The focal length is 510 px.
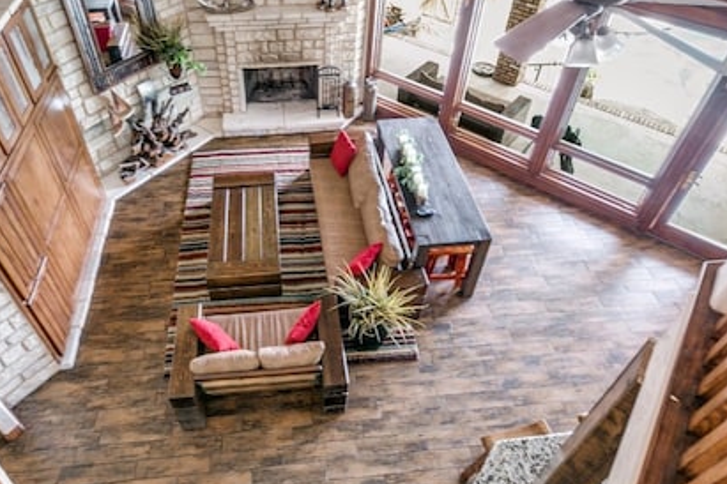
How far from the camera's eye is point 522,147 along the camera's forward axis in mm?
6259

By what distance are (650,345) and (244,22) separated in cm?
495

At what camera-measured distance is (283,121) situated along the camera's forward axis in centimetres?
615

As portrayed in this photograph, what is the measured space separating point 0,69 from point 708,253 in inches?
240

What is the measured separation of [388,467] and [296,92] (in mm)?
4490

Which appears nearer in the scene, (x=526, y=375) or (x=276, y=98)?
(x=526, y=375)

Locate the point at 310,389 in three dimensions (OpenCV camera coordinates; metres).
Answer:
(-0.40, 1.07, 3.86)

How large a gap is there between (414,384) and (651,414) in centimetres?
277

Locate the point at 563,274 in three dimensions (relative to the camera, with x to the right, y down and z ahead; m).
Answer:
(1.83, 0.28, 5.00)

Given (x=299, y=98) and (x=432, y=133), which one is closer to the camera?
(x=432, y=133)

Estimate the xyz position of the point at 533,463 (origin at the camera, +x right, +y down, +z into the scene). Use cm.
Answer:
(91, 120, 303)

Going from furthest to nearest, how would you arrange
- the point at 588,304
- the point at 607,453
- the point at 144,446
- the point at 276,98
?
the point at 276,98
the point at 588,304
the point at 144,446
the point at 607,453

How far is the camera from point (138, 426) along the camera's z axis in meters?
3.74

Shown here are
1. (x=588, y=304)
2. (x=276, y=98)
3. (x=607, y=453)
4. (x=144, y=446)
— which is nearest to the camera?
(x=607, y=453)

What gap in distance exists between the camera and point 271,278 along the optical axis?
420 cm

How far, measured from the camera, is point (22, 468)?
3489mm

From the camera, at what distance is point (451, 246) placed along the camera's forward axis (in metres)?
4.23

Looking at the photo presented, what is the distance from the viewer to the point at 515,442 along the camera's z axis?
3121mm

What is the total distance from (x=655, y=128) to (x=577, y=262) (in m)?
2.95

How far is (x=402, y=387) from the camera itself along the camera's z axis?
4.14 metres

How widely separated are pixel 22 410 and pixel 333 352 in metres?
2.37

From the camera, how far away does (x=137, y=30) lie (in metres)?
4.96

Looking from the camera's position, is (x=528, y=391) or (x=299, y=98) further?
(x=299, y=98)
